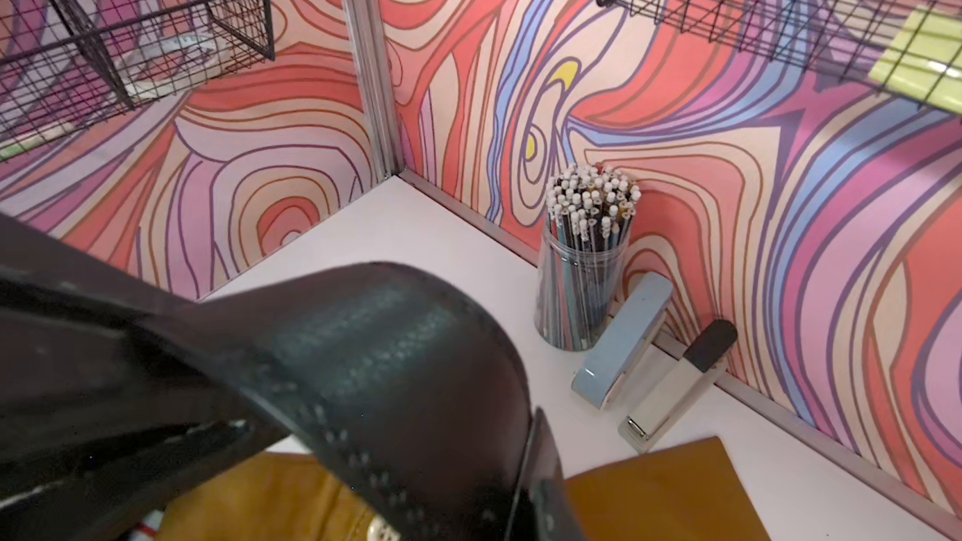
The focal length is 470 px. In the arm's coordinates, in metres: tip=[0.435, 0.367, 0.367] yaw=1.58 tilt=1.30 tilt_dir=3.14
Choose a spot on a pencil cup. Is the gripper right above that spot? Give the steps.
Pencil cup: pixel (580, 274)
Going straight down, the gripper lands at: (498, 507)
Error right in the picture ≈ 0.086 m
Error up in the picture ≈ 0.278 m
Picture right, in the arm's axes = (cos(yaw), sin(yaw)) = (cos(1.58), sin(1.58)) = (-0.009, 1.000)
Picture up, in the arm's axes = (-sin(yaw), cos(yaw)) = (-1.000, -0.009)
Move = error right × picture right + error up × picture up = 0.086 × (-0.009, 1.000) + 0.278 × (-1.000, -0.009) = (-0.279, 0.083) m
Goal = tip + move = (0.435, 0.367) + (-0.279, 0.083) = (0.156, 0.450) m
Distance to move = √((-0.279)² + 0.083²) = 0.291 m
Lined up (within 0.02 m)? 0.291 ≥ 0.02, so no
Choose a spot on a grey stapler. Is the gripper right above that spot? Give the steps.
Grey stapler: pixel (626, 338)
Going straight down, the gripper lands at: (498, 507)
Error right in the picture ≈ 0.139 m
Error up in the picture ≈ 0.256 m
Picture right, in the arm's axes = (cos(yaw), sin(yaw)) = (cos(1.58), sin(1.58)) = (-0.009, 1.000)
Picture up, in the arm's axes = (-sin(yaw), cos(yaw)) = (-1.000, -0.009)
Move = error right × picture right + error up × picture up = 0.139 × (-0.009, 1.000) + 0.256 × (-1.000, -0.009) = (-0.257, 0.137) m
Goal = tip + move = (0.435, 0.367) + (-0.257, 0.137) = (0.178, 0.504) m
Distance to move = √((-0.257)² + 0.137²) = 0.291 m
Lined up (within 0.02 m)? 0.291 ≥ 0.02, so no
